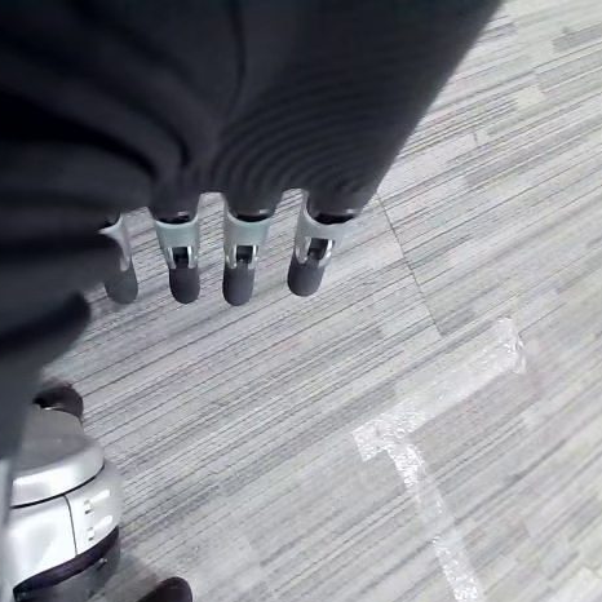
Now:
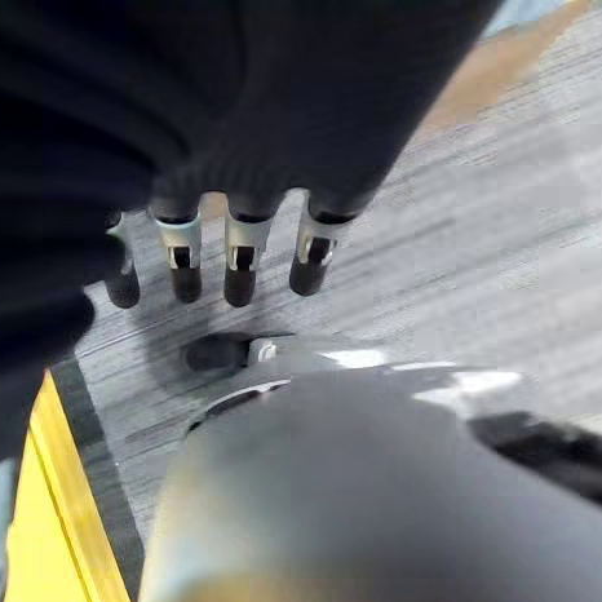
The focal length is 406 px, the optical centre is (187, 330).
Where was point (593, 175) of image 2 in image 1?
[347, 241]
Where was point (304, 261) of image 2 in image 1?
on the gripper
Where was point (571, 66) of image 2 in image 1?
hidden
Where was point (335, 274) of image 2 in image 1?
[130, 321]
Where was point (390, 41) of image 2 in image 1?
on the gripper
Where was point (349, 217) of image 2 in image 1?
on the gripper
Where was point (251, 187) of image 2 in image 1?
on the gripper
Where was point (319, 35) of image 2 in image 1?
on the gripper
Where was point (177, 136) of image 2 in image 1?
on the gripper
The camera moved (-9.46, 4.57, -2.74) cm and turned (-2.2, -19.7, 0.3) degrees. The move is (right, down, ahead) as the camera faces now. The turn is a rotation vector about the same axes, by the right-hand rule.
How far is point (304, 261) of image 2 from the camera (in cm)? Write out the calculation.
Same point in image 1: it moves with the camera, so can't triangulate
Estimated depth ≈ 18.0 cm
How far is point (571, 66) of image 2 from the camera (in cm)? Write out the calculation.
Same point in image 1: hidden, so can't triangulate
Estimated depth ≈ 53.3 cm
